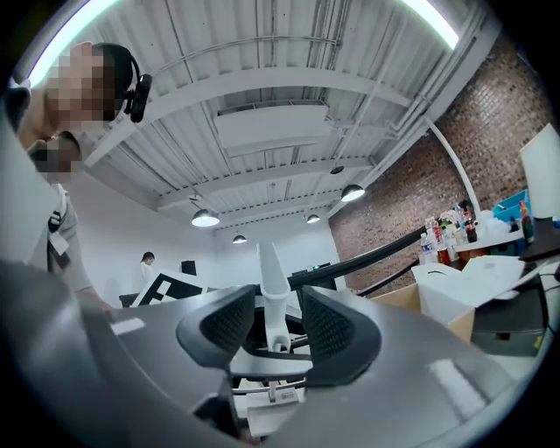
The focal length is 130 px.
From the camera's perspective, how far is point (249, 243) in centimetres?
580.9

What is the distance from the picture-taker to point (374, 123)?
182.8 cm

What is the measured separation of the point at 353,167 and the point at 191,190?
3.967 metres

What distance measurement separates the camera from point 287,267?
5.635m

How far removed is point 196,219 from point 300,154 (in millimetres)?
2423

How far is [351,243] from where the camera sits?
4.886 metres

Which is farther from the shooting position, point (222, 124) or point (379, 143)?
point (379, 143)

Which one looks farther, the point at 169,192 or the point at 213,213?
the point at 169,192

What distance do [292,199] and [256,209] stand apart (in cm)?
134.5

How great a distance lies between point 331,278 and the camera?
2.332 ft

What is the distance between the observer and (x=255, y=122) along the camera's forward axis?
141.1cm

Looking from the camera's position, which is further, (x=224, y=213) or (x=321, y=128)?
(x=224, y=213)

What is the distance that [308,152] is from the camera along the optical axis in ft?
8.593

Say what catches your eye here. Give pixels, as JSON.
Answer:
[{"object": "handle", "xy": [272, 293]}]

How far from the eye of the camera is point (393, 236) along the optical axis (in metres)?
2.841

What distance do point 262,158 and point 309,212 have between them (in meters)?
4.233

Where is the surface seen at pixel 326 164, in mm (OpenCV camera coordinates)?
(1211, -1332, 2898)

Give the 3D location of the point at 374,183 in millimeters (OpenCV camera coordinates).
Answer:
(2811, -1048, 3208)
